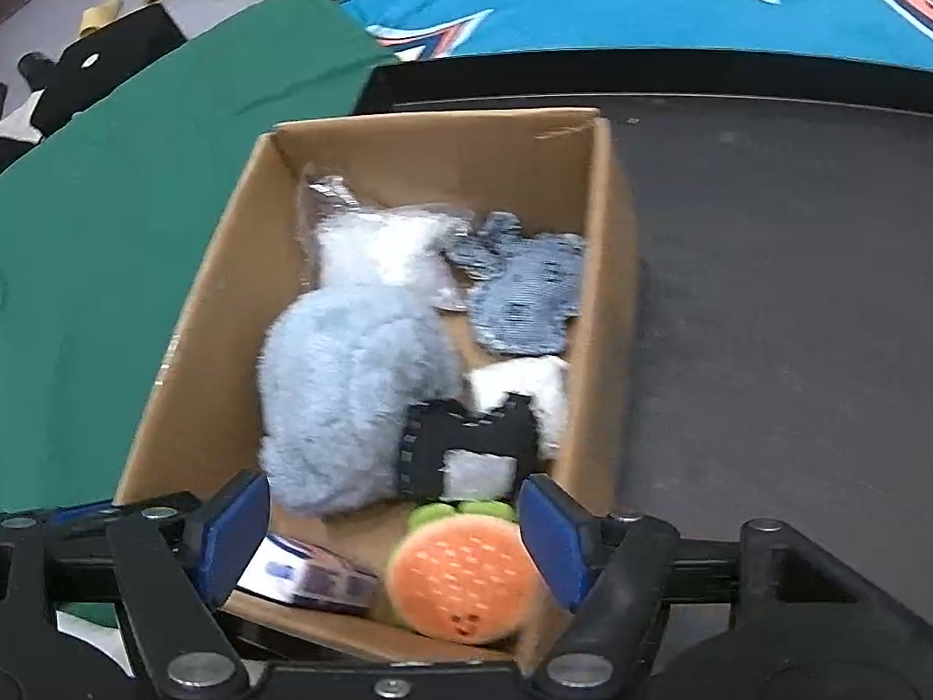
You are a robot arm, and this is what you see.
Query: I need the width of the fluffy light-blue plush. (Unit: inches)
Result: ~2.9 inches
